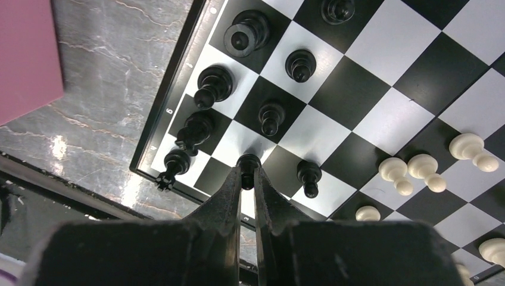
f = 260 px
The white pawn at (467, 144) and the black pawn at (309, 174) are 0.087 m apart.
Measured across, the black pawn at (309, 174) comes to 0.014 m.
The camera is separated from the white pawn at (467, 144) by 0.139 m.
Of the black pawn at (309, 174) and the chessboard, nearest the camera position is the chessboard.
